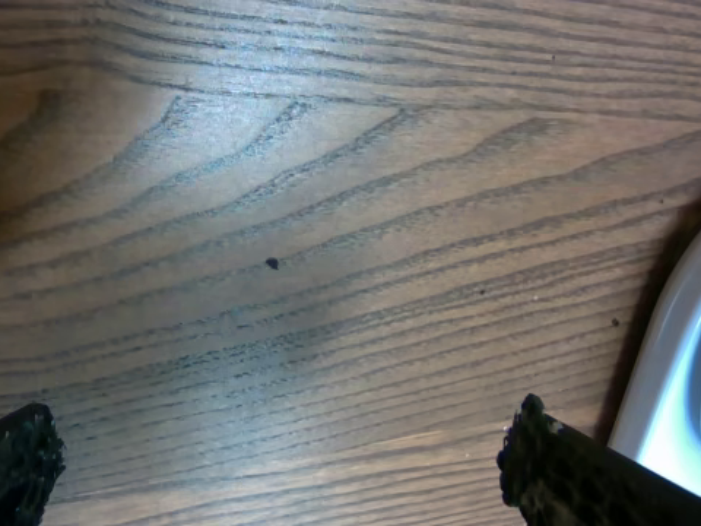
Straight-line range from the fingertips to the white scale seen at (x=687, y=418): 20cm.
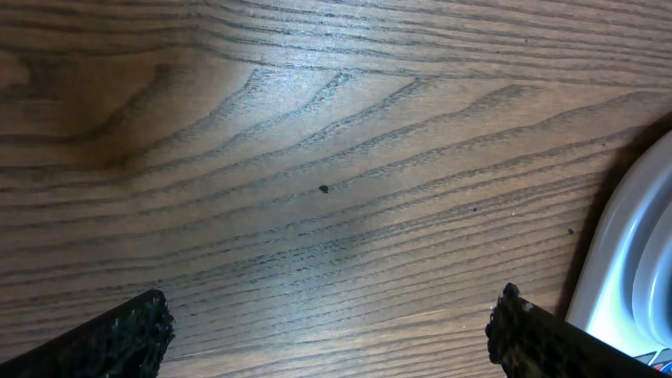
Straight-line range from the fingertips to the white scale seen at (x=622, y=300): 20cm.
